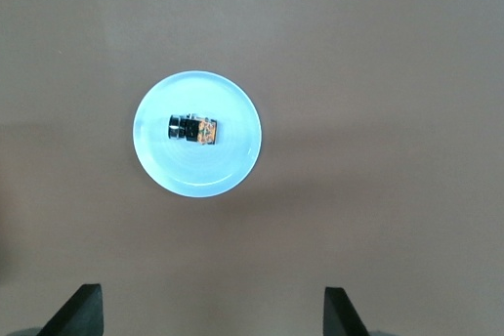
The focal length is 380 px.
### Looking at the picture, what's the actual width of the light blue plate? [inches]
7.3in

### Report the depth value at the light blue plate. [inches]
22.7in

